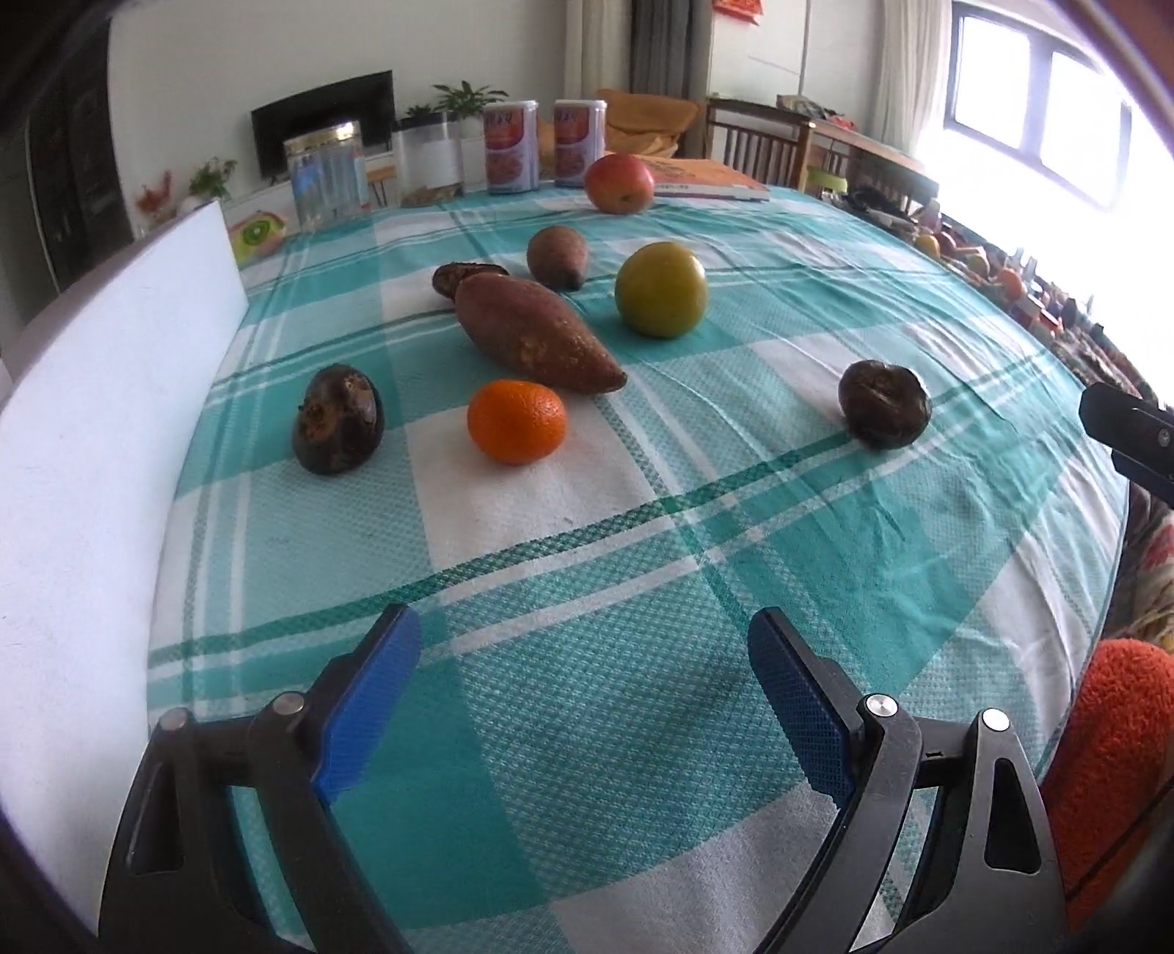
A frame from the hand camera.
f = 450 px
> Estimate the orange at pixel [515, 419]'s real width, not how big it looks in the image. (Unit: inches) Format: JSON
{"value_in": 1.4}
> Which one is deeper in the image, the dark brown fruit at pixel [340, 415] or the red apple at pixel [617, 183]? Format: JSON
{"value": "red apple"}
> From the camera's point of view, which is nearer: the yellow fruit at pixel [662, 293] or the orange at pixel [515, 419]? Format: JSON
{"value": "orange"}
